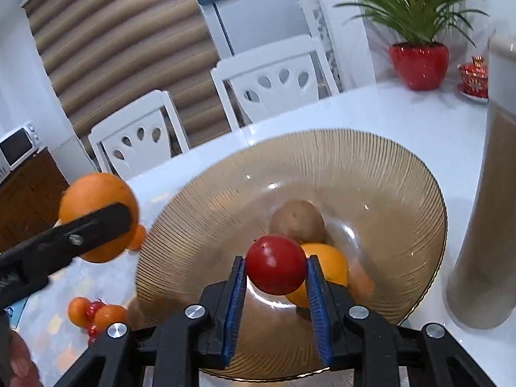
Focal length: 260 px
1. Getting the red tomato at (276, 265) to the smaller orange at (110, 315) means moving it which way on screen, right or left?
Left
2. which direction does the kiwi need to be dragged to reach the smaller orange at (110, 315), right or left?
Left
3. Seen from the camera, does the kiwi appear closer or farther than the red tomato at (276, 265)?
Farther
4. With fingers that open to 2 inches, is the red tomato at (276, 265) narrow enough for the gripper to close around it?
Yes
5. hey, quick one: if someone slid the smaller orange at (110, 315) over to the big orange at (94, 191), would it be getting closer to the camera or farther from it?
Closer
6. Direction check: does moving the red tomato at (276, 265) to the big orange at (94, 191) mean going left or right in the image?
Left
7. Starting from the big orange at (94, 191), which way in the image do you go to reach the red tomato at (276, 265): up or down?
Down
